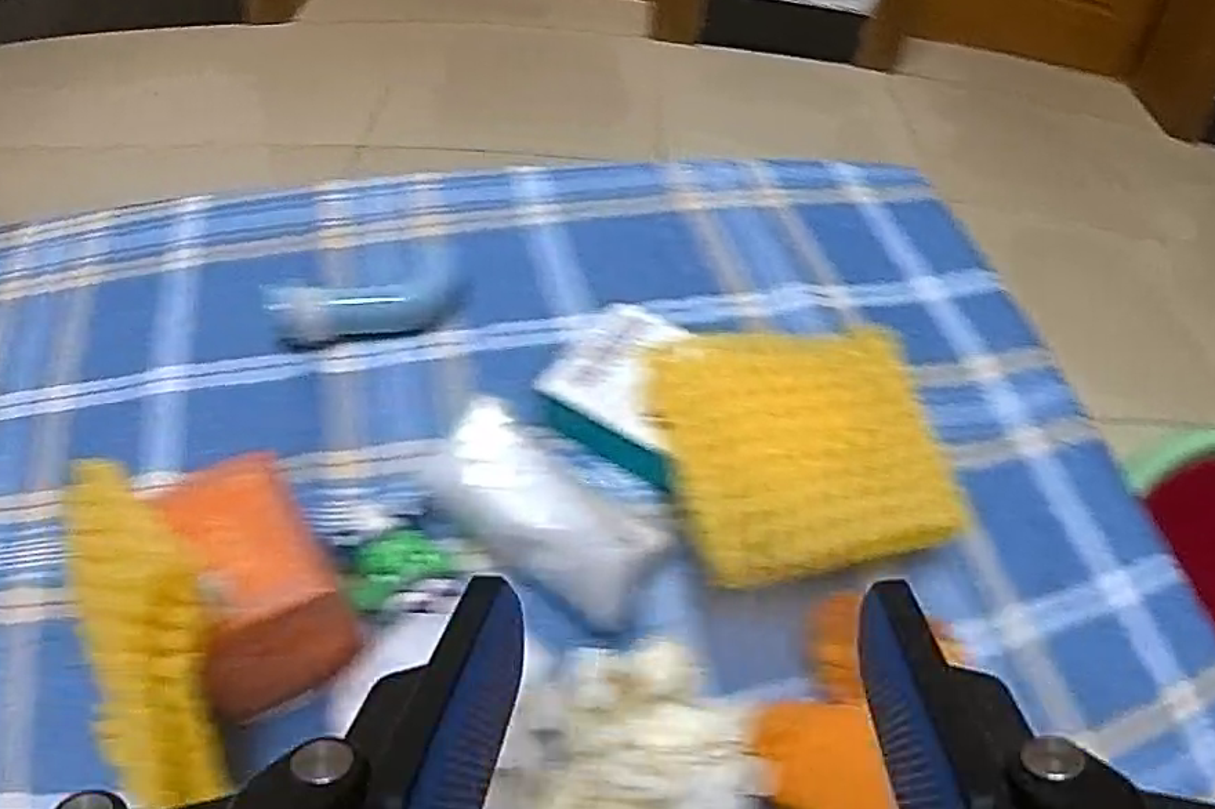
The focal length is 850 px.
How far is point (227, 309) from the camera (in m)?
0.284
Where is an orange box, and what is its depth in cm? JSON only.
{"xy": [257, 579], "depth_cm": 16.7}
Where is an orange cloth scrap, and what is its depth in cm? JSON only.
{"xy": [827, 766], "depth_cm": 19.6}
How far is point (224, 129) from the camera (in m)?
1.275
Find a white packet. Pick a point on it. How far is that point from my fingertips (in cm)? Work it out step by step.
Where the fingertips would meet: pixel (699, 602), depth ≈ 13.1 cm
White packet: pixel (544, 522), depth ≈ 21.9 cm
Ahead = object depth − fingertip depth = 21.9 − 13.1 = 8.8 cm
Right of the fingertips ≈ -4.1 cm
Down from the fingertips ≈ 0.3 cm
Distance = √(ahead² + right² + down²) = √(8.8² + (-4.1)² + 0.3²) = 9.7 cm
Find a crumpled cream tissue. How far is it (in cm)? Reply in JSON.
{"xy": [637, 791], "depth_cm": 16.8}
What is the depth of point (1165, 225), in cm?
155.1
